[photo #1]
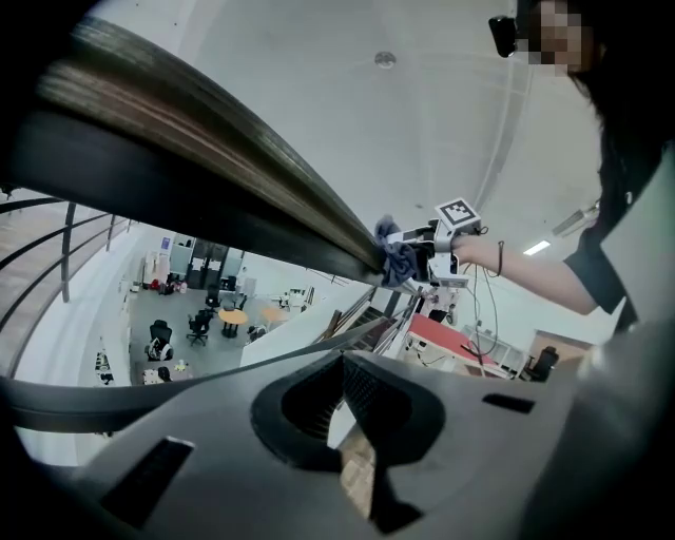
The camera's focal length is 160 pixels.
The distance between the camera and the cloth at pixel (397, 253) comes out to 0.31 meters.
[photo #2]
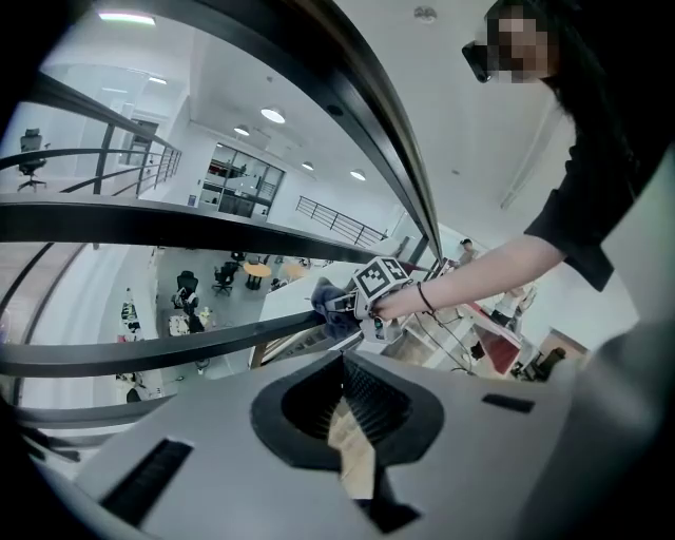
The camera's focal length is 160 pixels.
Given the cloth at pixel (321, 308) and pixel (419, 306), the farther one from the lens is the cloth at pixel (321, 308).
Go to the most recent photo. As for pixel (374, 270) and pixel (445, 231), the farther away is pixel (445, 231).
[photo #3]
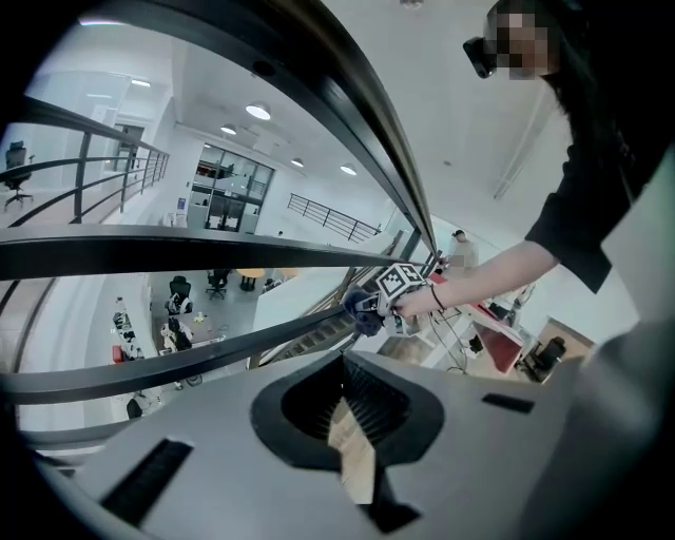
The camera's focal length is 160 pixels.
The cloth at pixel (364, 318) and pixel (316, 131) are 6.27 meters apart.
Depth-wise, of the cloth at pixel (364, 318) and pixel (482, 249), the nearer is the cloth at pixel (364, 318).
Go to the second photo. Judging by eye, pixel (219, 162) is 5.18 meters from the camera.
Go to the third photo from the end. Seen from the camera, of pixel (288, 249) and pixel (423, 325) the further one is pixel (423, 325).
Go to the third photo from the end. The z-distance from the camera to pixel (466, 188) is 2.99 meters.
